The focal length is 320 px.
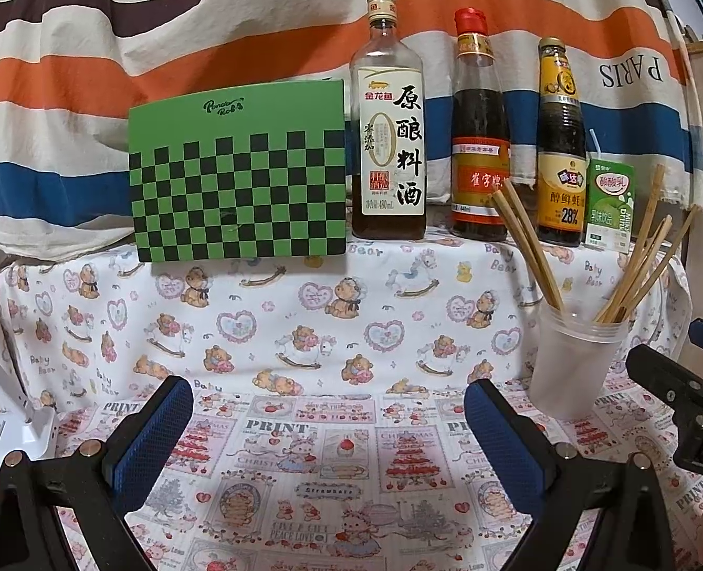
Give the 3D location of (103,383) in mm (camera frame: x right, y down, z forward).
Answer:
(-275, 111, 270)

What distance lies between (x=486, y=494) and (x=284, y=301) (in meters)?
0.223

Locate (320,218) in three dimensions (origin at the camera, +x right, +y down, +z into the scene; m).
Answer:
(-0.022, -0.049, 0.230)

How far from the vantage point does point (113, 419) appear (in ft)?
0.786

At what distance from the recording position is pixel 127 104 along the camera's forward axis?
234 mm

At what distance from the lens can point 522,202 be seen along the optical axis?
0.338 metres

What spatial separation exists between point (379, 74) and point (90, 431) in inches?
17.55

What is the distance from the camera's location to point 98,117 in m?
0.222

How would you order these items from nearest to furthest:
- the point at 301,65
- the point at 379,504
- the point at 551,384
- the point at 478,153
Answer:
the point at 379,504 < the point at 551,384 < the point at 478,153 < the point at 301,65

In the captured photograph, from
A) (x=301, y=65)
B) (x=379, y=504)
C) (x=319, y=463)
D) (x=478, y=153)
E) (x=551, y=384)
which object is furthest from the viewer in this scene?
(x=301, y=65)

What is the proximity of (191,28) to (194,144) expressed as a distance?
15.6cm

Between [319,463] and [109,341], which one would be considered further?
[109,341]

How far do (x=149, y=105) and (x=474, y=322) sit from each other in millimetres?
341

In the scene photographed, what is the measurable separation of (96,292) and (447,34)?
0.455m

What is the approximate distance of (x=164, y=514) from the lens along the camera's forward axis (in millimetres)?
146

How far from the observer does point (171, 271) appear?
9.89 inches

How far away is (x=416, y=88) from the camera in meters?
0.249

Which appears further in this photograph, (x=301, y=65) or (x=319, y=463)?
(x=301, y=65)

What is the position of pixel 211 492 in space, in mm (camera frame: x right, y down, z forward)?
(-94, 145, 175)

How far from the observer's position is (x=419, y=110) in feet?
0.842

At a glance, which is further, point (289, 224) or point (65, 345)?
point (65, 345)

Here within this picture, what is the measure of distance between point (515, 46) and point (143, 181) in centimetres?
40.5

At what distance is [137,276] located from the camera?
24.8 centimetres
